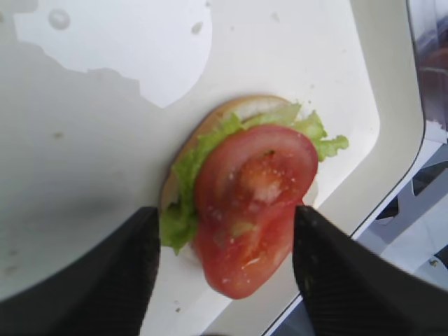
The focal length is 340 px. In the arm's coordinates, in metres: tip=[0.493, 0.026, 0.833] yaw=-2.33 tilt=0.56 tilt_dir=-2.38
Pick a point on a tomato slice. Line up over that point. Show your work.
Tomato slice: pixel (255, 204)
Spot straight below the gripper: (200, 205)
Error right in the picture: about 0.024 m
Error up in the picture: about -0.005 m
Picture right, in the arm's axes = (cos(yaw), sin(yaw)) = (cos(-2.33), sin(-2.33)) = (-0.688, -0.725)
Picture up, in the arm's axes = (-sin(yaw), cos(yaw)) = (0.725, -0.688)
Move = error right * picture right + error up * picture up = 0.024 * (-0.688, -0.725) + (-0.005) * (0.725, -0.688) = (-0.020, -0.014) m
Goal = tip + move = (0.493, 0.026) + (-0.020, -0.014) = (0.473, 0.012) m
Length of the move = sqrt((-0.020)^2 + (-0.014)^2) = 0.024 m
Lined up to begin with (within 0.02 m)? 0.024 >= 0.02, so no
